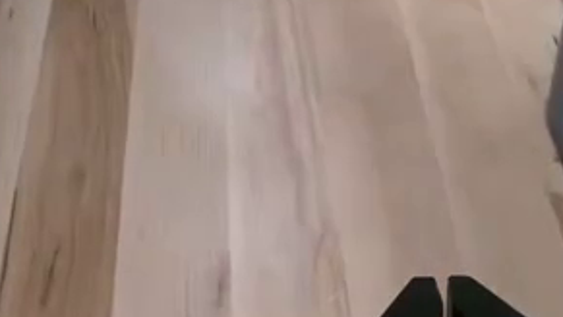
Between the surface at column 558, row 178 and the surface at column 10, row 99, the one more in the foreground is the surface at column 558, row 178.
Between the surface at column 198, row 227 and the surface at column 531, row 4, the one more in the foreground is the surface at column 198, row 227.
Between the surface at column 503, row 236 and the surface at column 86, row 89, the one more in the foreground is the surface at column 503, row 236.
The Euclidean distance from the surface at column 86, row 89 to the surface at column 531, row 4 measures twenty-three centimetres.
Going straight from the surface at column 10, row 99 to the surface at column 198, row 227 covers twelve centimetres.
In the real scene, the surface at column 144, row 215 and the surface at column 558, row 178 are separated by eighteen centimetres, point to point.
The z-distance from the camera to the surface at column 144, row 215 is twenty-seven centimetres.
